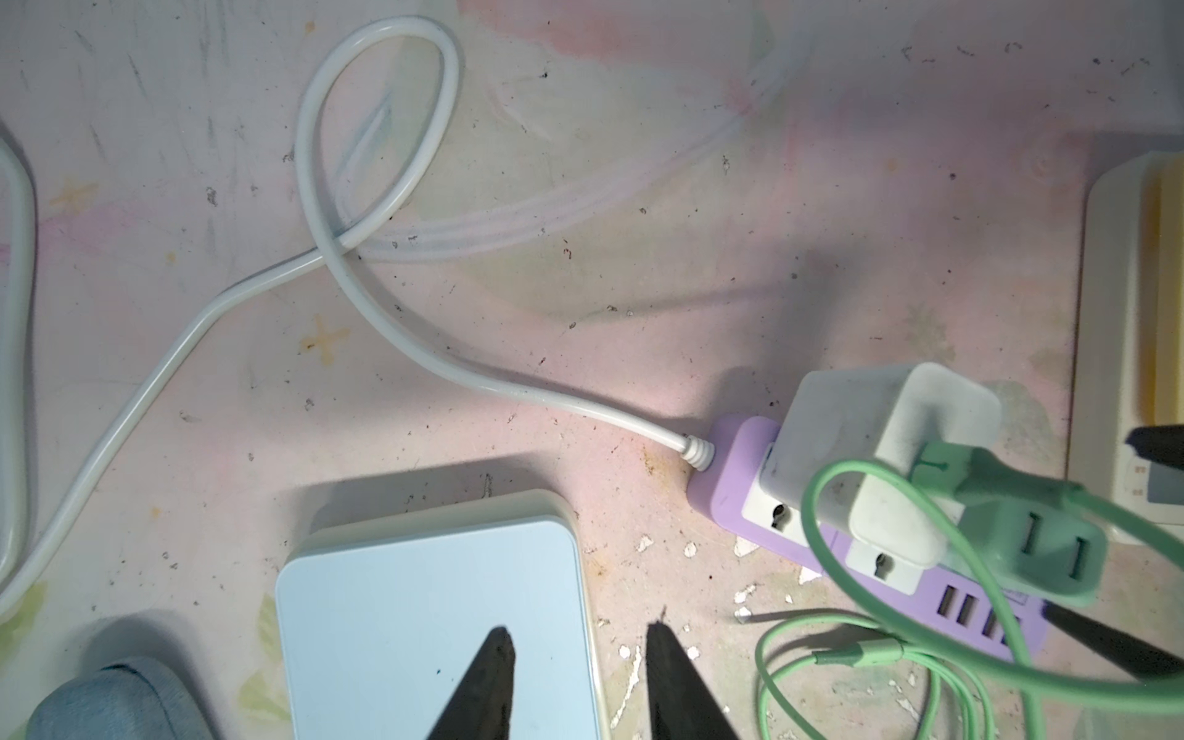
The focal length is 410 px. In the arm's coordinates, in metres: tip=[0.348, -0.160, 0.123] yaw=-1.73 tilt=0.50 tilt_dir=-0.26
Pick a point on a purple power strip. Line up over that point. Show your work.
Purple power strip: at (742, 438)
Spot straight below the gripper: (569, 529)
Gap right in the picture ≈ 0.072 m
Gap up in the picture ≈ 0.036 m
Picture right, in the arm's axes = (cos(yaw), sin(yaw)) = (cos(-1.73), sin(-1.73)) = (-0.159, -0.987)
Picture up, in the arm's axes = (-sin(yaw), cos(yaw)) = (0.987, -0.159)
Move = gap right × picture right + gap up × picture up = 0.072 × (-0.159, -0.987) + 0.036 × (0.987, -0.159) = (0.024, -0.077) m
Target = tip + move = (0.348, -0.160) + (0.024, -0.077) = (0.372, -0.237) m
Distance to move = √(0.024² + (-0.077)²) = 0.081 m
Already lined up (within 0.02 m)? 0.081 ≥ 0.02, so no
